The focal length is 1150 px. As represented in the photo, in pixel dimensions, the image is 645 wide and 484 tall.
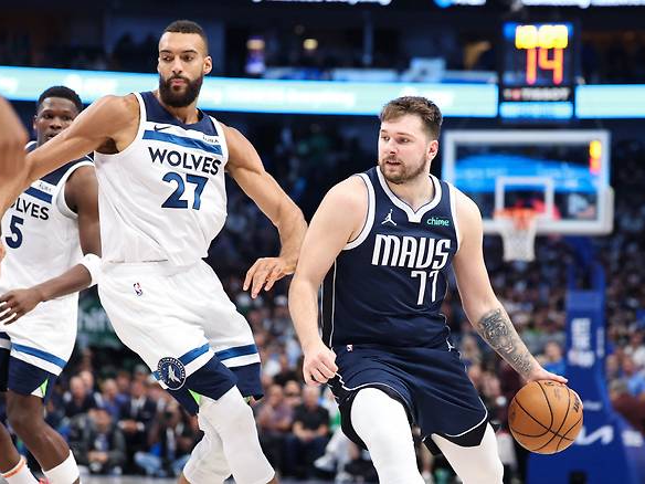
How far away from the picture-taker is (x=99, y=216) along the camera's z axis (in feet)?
19.8

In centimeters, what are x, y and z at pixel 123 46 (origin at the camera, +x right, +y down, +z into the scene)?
(-411, -402, 2365)

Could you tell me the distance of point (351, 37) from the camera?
2834cm

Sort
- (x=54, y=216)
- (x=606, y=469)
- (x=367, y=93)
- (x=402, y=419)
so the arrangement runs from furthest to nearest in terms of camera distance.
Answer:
(x=367, y=93)
(x=606, y=469)
(x=54, y=216)
(x=402, y=419)

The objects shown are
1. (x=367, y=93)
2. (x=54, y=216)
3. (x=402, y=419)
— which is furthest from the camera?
(x=367, y=93)

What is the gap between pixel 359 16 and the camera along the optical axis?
84.7 feet

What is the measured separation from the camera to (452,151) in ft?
48.8

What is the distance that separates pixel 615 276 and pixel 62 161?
18067 mm

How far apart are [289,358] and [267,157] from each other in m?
10.2

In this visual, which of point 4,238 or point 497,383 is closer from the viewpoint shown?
point 4,238

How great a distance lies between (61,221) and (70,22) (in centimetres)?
2127

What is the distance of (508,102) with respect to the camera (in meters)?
14.9

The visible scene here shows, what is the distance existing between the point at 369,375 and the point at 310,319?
14.0 inches

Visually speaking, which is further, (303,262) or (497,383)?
(497,383)

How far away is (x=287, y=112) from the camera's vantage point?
2242cm

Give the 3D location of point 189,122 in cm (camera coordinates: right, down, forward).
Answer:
(-67, -60, 577)

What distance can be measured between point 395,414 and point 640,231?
66.8ft

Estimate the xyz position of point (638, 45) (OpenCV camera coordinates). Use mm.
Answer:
(7498, -4645, 27284)

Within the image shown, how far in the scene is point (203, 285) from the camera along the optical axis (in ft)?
18.7

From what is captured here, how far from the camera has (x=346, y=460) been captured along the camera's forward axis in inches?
512

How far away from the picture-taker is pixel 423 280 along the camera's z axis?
17.7ft

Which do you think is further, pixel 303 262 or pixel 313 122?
pixel 313 122

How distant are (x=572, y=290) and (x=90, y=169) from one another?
8607 millimetres
